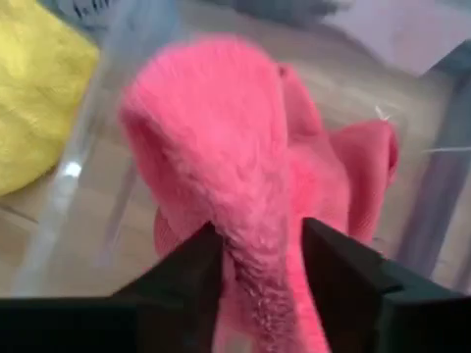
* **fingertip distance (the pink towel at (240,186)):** 0.024 m.
